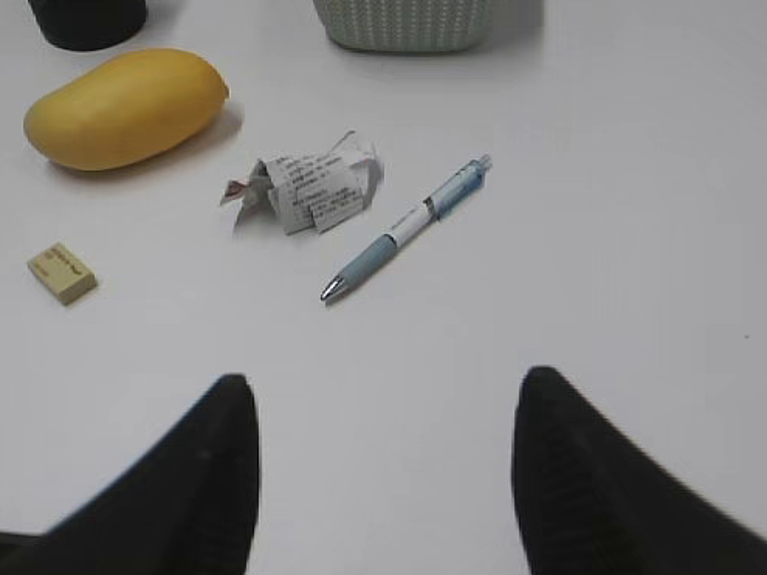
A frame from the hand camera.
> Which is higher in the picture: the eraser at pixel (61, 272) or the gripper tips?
The eraser at pixel (61, 272)
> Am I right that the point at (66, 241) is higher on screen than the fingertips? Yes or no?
Yes
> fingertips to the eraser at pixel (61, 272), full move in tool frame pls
Left: 17.0 cm, then down: 9.6 cm, then forward: 27.5 cm
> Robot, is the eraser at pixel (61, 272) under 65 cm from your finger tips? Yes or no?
Yes
